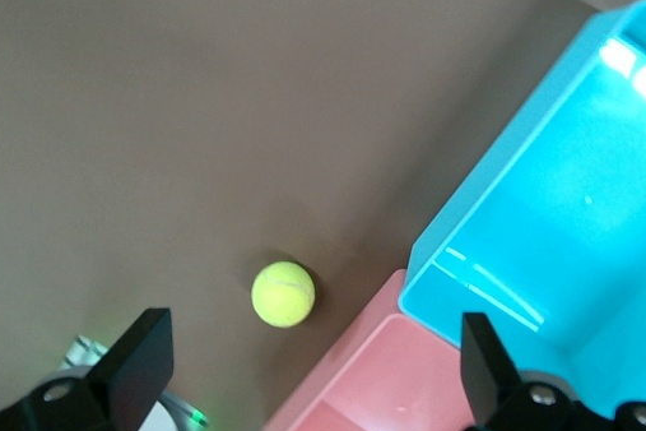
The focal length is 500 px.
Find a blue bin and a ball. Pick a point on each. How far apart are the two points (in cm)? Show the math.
Blue bin: pixel (543, 217), depth ~ 49.6 cm
Ball: pixel (283, 292), depth ~ 50.4 cm
Gap across the image ~ 27.5 cm
Depth gap = 50.4 - 49.6 = 0.8 cm
Distance = sqrt(gap across the image**2 + depth gap**2) = sqrt(27.5**2 + 0.8**2) = 27.5 cm
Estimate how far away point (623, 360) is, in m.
0.471
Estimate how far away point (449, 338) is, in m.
0.430
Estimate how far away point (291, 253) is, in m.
0.542
